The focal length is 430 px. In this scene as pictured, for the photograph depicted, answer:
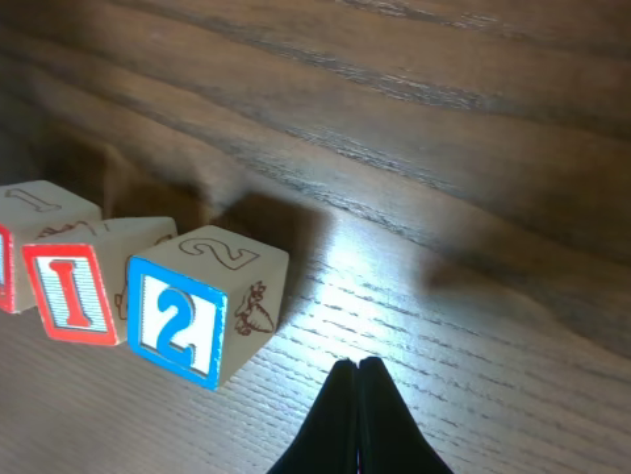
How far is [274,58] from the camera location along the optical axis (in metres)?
0.11

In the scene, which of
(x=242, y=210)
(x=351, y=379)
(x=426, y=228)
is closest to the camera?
(x=351, y=379)

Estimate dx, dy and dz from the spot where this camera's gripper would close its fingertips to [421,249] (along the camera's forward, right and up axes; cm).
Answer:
(1.4, 1.9, 3.1)

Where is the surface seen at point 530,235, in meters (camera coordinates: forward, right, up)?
(0.096, 0.051, 0.000)

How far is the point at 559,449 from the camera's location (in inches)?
4.24

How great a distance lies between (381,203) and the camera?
10.9 cm

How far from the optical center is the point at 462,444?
0.12 metres

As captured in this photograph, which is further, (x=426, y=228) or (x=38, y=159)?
(x=38, y=159)

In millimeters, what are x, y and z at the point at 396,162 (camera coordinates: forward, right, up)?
(105, 20, 19)

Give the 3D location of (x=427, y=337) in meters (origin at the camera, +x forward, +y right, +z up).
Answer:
(0.115, 0.031, -0.028)

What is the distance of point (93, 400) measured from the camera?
0.620 ft

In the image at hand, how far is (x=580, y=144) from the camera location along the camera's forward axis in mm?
87

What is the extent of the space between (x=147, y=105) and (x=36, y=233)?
0.05m

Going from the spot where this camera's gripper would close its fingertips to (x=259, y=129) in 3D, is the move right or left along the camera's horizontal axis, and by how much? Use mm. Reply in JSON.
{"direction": "left", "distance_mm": 23}

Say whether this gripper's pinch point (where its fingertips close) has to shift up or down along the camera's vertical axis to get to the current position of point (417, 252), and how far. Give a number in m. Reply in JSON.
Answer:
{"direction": "up", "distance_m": 0.031}

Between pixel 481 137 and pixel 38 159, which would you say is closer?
pixel 481 137

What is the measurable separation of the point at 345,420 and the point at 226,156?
0.08 metres

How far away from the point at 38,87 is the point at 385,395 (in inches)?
5.89

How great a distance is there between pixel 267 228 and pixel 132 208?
5.1cm

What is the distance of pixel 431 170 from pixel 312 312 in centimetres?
5.5

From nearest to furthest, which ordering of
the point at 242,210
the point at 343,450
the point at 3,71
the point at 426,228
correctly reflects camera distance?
the point at 343,450
the point at 426,228
the point at 242,210
the point at 3,71

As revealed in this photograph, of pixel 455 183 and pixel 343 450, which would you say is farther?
pixel 455 183

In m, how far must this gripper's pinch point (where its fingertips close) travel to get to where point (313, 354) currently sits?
0.04

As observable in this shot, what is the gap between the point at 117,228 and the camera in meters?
0.12

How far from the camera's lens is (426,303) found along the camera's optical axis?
4.41 inches

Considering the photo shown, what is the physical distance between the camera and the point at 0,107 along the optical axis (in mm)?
160
